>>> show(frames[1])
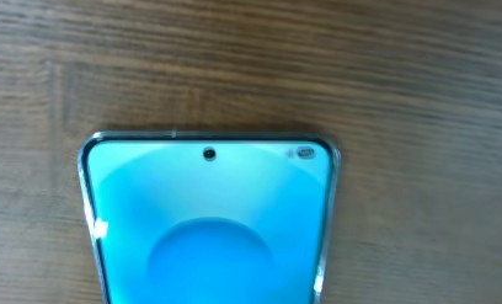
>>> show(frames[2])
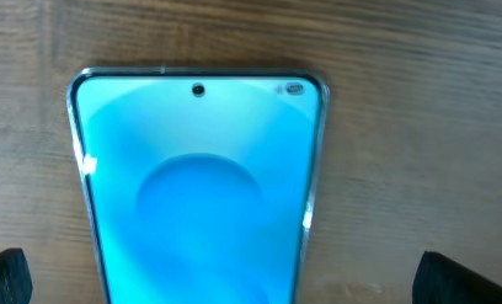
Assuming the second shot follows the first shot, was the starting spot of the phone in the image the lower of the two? Yes
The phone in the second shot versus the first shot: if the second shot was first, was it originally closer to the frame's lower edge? No
